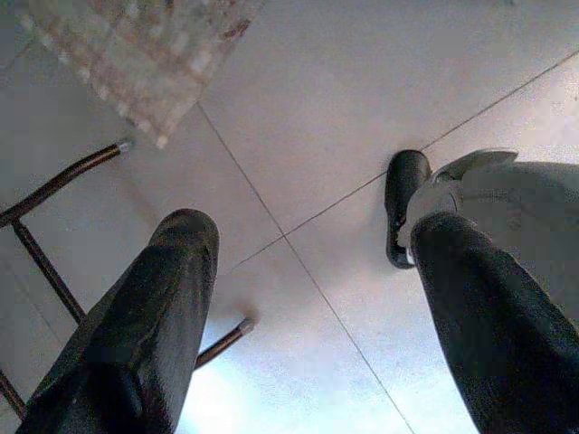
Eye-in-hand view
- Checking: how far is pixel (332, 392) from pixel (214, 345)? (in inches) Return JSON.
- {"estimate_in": 9.2}
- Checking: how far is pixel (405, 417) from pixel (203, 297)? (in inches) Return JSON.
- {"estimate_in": 27.3}
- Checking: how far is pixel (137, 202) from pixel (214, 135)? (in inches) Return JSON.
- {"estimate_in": 7.9}
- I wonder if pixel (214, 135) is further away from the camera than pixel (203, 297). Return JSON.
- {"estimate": true}
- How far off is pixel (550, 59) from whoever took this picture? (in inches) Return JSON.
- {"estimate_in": 20.2}
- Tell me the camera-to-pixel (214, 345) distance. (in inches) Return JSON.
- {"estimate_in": 25.0}
